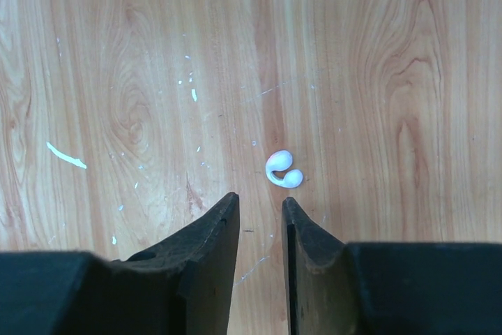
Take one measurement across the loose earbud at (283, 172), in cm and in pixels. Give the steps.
Actual span ~ 2.7 cm
Edge pixels: (272, 155), (292, 187)
Span in the image = sqrt((292 - 272)**2 + (187 - 155)**2) = 38 px
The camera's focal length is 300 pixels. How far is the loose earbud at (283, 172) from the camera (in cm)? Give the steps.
Distance from the camera = focal length * actual span / span in the image = 300 * 2.7 / 38 = 21.3 cm
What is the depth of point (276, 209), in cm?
22.0
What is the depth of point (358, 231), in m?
0.219
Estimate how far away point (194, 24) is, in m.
0.207
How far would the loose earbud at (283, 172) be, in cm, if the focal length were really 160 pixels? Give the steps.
Distance from the camera = focal length * actual span / span in the image = 160 * 2.7 / 38 = 11.4 cm
